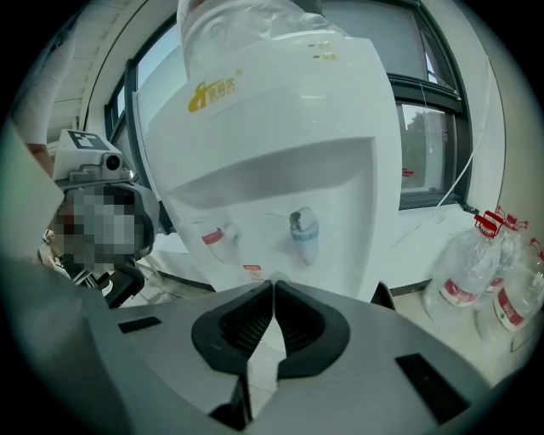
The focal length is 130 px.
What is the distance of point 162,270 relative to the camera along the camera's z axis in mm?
981

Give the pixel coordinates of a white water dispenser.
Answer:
(280, 145)

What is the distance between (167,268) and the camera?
0.94 metres

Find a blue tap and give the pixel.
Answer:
(305, 232)

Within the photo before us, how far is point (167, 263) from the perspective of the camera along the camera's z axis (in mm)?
908

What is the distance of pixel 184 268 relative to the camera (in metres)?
0.85

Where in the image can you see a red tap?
[214,239]
